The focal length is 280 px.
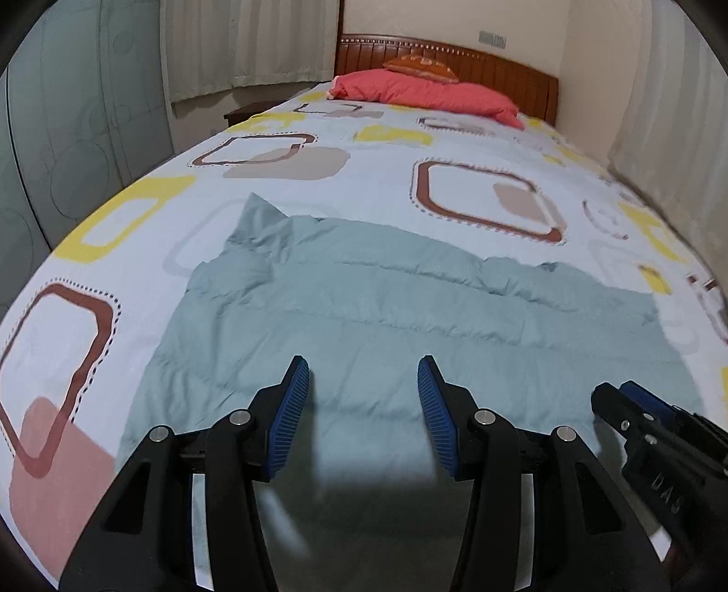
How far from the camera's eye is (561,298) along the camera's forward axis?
179 millimetres

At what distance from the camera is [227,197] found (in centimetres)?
34.2

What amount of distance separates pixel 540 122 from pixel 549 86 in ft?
1.044

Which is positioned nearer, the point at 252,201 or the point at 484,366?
the point at 484,366

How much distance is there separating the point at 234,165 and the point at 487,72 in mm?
1603

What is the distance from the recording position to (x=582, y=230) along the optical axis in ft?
1.205

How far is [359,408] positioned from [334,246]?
0.397 feet

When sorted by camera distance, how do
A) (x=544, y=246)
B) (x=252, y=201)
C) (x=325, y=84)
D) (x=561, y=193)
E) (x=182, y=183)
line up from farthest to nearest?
(x=325, y=84) → (x=561, y=193) → (x=182, y=183) → (x=544, y=246) → (x=252, y=201)

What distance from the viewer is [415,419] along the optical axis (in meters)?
0.117

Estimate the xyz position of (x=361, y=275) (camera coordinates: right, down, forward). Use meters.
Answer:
(-0.002, -0.013, 0.182)

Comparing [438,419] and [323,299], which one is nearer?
[438,419]

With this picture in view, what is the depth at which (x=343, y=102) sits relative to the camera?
0.968m

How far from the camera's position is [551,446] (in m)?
0.059

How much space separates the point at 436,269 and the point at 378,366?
85 mm

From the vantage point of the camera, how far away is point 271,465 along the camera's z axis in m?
0.062

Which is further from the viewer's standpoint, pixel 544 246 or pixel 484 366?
pixel 544 246

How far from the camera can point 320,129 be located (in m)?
0.614

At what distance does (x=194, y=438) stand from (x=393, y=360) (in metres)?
0.098

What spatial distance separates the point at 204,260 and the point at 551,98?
1972mm

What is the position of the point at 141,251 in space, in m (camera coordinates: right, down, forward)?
(-0.264, -0.053, 0.258)

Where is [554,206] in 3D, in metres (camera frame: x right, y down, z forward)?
(0.345, -0.162, 0.413)

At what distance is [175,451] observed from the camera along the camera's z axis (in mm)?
58

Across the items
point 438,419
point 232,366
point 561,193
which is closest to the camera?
point 438,419
